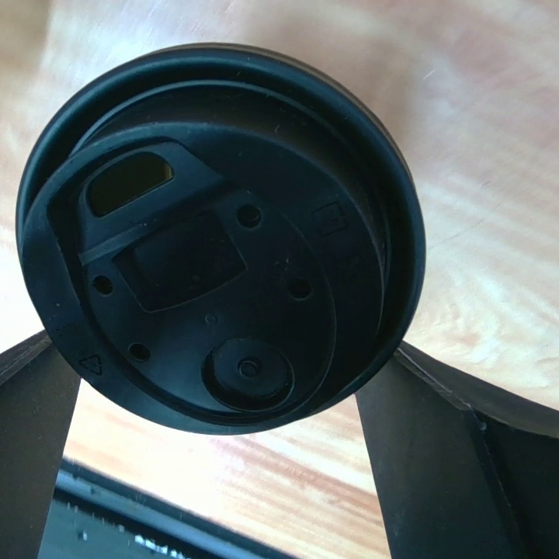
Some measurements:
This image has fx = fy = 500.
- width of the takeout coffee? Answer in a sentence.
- My estimate is 3.1 inches.
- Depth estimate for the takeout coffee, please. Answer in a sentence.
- The camera is 3.6 inches from the takeout coffee.
